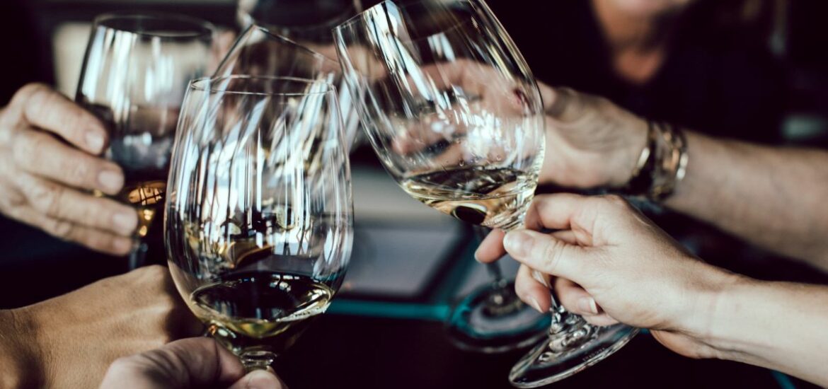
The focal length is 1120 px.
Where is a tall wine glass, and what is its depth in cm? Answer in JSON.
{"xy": [258, 210], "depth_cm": 52.2}
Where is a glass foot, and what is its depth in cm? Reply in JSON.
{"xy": [495, 321], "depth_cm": 71.3}
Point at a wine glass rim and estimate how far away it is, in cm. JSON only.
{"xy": [289, 79], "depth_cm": 56.2}
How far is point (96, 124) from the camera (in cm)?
67.4
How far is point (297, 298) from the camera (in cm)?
53.5
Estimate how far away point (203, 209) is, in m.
0.519
